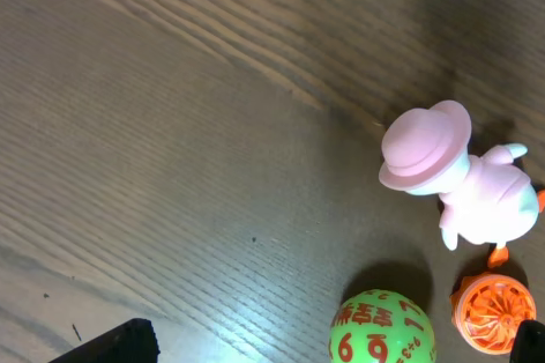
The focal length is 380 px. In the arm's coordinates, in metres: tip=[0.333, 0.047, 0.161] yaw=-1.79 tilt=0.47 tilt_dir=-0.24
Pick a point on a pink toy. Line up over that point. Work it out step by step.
Pink toy: at (494, 205)
Where the gripper would land: (321, 258)
Offset right in the picture: about 0.103 m
Offset up in the picture: about 0.038 m
Picture right, in the arm's axes = (cos(yaw), sin(yaw)) = (cos(-1.79), sin(-1.79)) = (-0.217, -0.976)
Picture up, in the arm's axes = (-sin(yaw), cos(yaw)) = (0.976, -0.217)
Move = offset right * picture right + offset up * picture up = 0.103 * (-0.217, -0.976) + 0.038 * (0.976, -0.217) = (0.015, -0.109) m
New position = tip + move = (0.333, 0.047) + (0.015, -0.109) = (0.348, -0.062) m
Length of the move = sqrt(0.015^2 + (-0.109)^2) = 0.110 m
Lined up before moving (within 0.02 m)? 0.110 >= 0.02, so no
